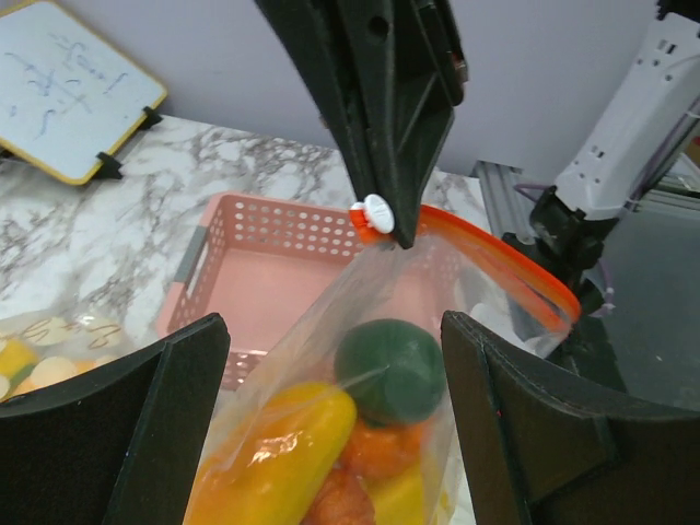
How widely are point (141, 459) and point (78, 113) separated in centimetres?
65.0

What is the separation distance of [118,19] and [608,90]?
2.629ft

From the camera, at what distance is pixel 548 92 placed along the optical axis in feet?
2.328

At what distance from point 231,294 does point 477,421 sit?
16.29 inches

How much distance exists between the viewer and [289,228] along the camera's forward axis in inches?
20.34

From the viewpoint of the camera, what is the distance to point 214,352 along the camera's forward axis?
13.2cm

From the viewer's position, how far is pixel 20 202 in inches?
20.82

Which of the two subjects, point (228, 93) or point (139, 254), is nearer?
point (139, 254)

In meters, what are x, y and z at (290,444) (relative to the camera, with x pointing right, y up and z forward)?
(-0.036, -0.099, 0.239)

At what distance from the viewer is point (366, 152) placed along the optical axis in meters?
0.168

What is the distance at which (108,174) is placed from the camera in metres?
0.576

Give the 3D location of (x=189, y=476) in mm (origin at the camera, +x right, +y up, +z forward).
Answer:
(-44, -55, 113)

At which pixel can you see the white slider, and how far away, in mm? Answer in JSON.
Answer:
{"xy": [376, 213], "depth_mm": 159}

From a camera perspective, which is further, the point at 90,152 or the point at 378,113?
the point at 90,152

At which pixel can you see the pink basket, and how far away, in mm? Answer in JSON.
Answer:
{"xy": [273, 264], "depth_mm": 533}

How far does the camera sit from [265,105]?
2.473ft

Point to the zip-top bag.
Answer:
[459, 296]

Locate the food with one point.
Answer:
(387, 370)

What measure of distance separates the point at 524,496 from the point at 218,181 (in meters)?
0.624

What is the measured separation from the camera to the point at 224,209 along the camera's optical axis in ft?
1.609

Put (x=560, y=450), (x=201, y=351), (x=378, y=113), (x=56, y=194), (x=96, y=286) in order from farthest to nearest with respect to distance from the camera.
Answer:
(x=56, y=194), (x=96, y=286), (x=378, y=113), (x=201, y=351), (x=560, y=450)
